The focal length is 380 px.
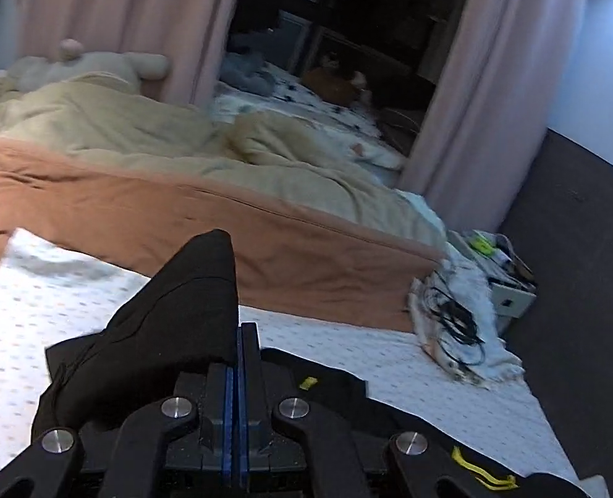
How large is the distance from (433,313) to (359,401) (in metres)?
0.36

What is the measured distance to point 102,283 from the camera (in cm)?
54.3

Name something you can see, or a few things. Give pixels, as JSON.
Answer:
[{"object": "black garment", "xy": [170, 343]}]

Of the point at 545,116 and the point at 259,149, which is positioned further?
the point at 545,116

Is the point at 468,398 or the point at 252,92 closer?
the point at 468,398

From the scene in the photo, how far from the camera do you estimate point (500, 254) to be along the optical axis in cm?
153.6

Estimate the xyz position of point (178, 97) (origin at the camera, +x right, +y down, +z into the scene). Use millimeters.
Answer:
(-427, -527, 1189)

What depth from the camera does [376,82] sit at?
205.3 centimetres

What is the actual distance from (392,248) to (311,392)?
41.8 centimetres

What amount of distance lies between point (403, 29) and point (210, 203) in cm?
154.2

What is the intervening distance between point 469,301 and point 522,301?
2.765ft

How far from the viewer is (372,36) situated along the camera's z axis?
6.133 feet

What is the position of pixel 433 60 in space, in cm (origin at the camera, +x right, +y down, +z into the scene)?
(68.2, -92.4, 168.0)

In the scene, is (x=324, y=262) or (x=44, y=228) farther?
(x=324, y=262)

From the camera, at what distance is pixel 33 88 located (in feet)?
2.88

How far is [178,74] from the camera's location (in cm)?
115.1

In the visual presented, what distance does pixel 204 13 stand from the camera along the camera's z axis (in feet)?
3.42

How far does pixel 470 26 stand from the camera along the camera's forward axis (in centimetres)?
123.2
